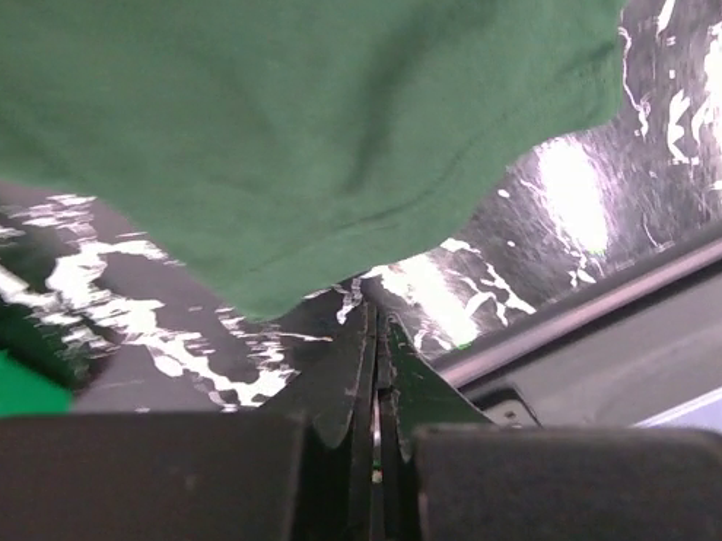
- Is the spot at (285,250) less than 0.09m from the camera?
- No.
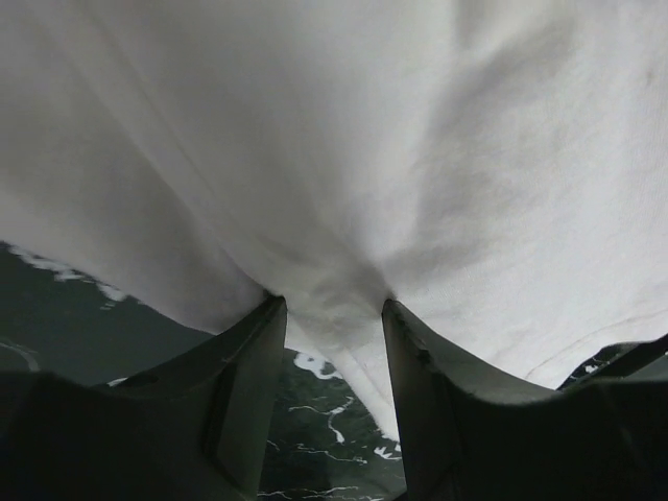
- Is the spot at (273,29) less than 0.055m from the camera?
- No.
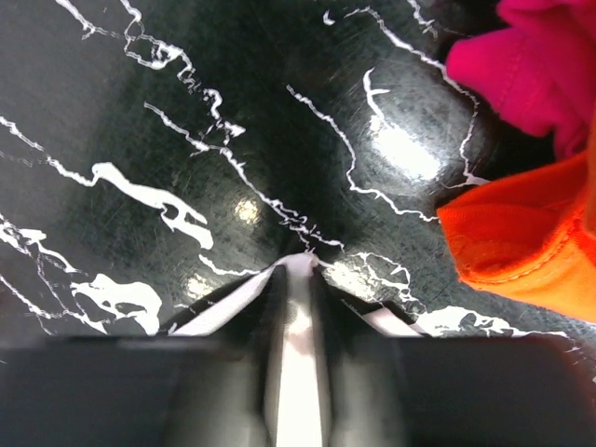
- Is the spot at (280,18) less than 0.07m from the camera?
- No.
